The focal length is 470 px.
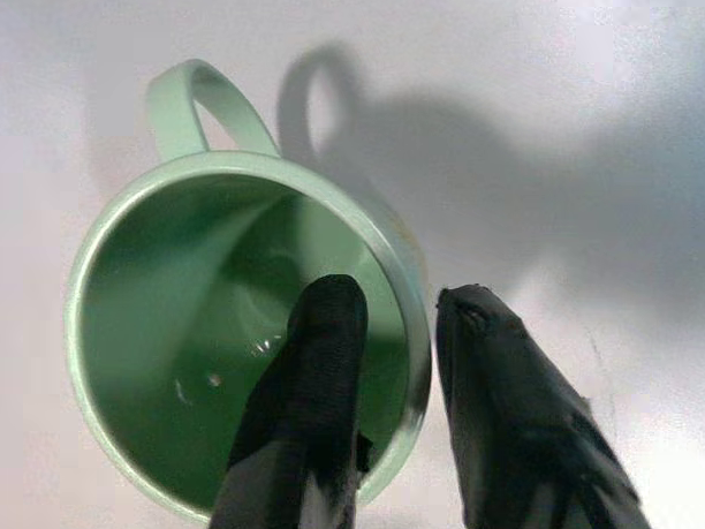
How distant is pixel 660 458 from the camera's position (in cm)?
17.3

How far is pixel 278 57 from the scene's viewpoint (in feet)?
0.589

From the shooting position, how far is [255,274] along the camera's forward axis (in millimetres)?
160

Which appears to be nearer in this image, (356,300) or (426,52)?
(356,300)

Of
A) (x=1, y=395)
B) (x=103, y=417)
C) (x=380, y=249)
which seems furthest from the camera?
(x=1, y=395)

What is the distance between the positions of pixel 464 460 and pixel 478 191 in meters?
0.115

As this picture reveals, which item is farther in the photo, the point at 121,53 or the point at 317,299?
the point at 121,53

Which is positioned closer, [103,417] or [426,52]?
[103,417]

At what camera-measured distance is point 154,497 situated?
0.366 ft

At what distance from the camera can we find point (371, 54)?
17.1 centimetres

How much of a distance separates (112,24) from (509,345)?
20.6 cm

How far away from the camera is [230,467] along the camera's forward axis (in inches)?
2.37

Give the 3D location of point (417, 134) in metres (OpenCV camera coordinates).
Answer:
(0.024, -0.048, 0.172)

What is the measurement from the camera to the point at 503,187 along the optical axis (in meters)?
0.168

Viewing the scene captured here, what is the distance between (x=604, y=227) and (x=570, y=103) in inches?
1.75

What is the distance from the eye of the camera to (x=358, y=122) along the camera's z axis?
177mm

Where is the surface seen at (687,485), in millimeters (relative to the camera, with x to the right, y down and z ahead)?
(124, 82, 172)

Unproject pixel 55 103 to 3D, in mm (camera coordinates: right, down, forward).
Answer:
(-131, -71, 208)

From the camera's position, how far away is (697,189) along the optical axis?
0.153 m

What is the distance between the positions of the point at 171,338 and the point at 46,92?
5.69 inches

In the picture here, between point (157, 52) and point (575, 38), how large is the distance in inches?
6.23

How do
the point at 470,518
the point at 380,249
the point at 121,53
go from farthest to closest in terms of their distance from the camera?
the point at 121,53, the point at 380,249, the point at 470,518

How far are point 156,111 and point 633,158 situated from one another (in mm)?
148
